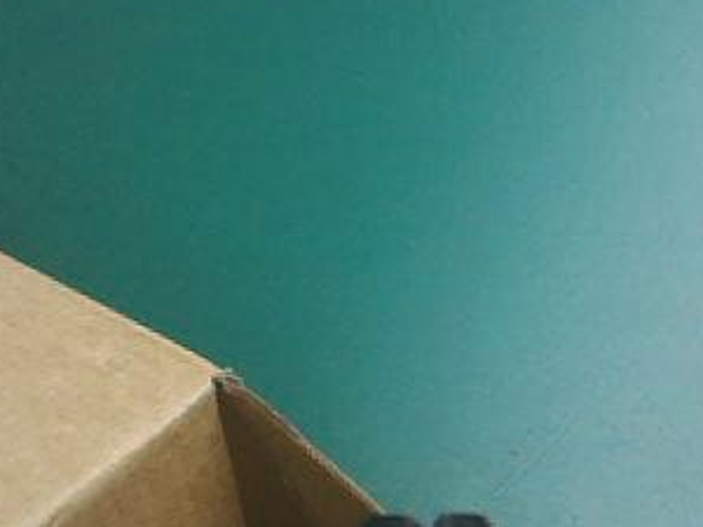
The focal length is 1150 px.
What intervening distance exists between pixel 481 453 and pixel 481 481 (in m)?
0.011

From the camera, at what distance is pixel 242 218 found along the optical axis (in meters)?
0.485

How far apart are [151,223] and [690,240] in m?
0.221

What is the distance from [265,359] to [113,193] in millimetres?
108

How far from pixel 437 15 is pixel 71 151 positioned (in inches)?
6.74

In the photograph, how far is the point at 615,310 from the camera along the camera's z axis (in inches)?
17.06

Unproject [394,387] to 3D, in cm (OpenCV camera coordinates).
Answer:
(1.6, 4.7, 43.7)

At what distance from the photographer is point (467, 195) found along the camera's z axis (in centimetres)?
46.9

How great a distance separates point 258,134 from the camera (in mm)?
502

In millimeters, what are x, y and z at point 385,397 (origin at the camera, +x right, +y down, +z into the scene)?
(13, 51, 436)

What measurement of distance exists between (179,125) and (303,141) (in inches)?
2.27

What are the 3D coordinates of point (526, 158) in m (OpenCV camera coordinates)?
(0.071, -0.043, 0.471)

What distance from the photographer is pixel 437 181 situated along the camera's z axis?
47.4cm

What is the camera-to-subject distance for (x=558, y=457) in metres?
0.412

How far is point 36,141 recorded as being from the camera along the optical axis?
0.524 m

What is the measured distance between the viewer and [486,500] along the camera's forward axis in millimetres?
411

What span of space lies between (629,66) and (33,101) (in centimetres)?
26.4

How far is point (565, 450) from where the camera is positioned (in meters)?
0.413
